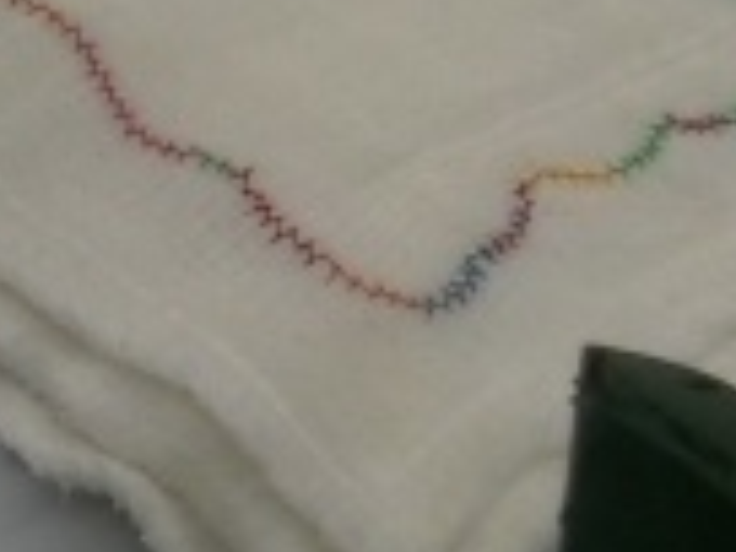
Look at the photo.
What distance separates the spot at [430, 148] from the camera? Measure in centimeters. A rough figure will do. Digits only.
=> 17
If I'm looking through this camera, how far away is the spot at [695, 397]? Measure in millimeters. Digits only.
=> 95
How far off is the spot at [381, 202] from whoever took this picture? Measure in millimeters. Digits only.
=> 165
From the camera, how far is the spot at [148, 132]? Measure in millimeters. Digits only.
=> 159
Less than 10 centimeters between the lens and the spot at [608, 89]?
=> nope
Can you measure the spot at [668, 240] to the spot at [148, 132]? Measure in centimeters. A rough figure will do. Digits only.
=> 7
